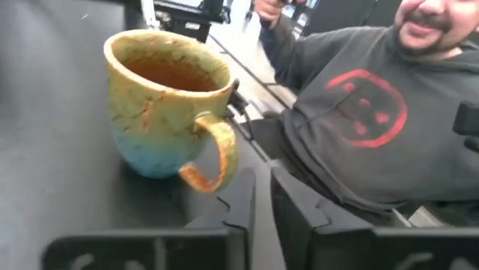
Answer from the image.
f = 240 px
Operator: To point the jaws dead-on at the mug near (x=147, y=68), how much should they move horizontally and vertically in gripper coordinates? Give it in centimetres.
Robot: 9.9 centimetres left and 3.9 centimetres up
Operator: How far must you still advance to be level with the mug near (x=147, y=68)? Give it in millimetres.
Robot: 136 millimetres
